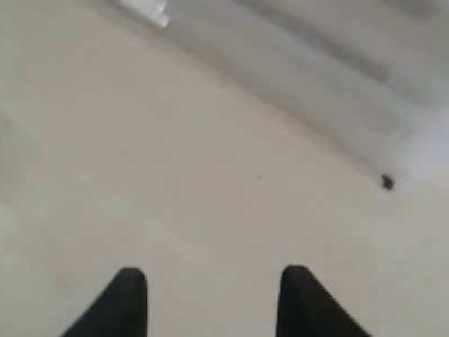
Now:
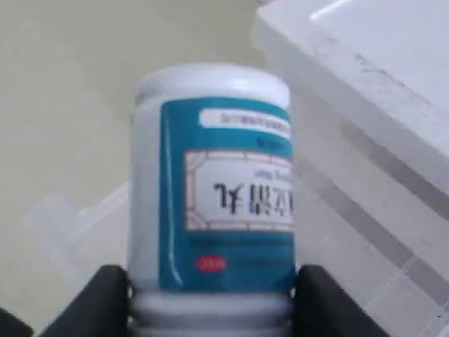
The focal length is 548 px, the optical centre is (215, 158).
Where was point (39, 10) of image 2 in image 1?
out of view
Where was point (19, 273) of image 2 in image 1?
out of view
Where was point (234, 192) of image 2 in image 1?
moved
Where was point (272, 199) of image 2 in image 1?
moved
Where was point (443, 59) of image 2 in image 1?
out of view
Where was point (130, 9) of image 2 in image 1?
out of view
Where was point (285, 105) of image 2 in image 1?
moved
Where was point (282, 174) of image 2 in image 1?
moved
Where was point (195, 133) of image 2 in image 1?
moved
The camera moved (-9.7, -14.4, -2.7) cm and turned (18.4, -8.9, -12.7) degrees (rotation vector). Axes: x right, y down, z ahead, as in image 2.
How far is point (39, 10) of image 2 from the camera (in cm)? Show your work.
Match in image 1: out of view, so can't triangulate
Estimated depth ≈ 62.3 cm
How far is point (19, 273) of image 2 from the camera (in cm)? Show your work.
Match in image 1: out of view, so can't triangulate
Estimated depth ≈ 42.0 cm
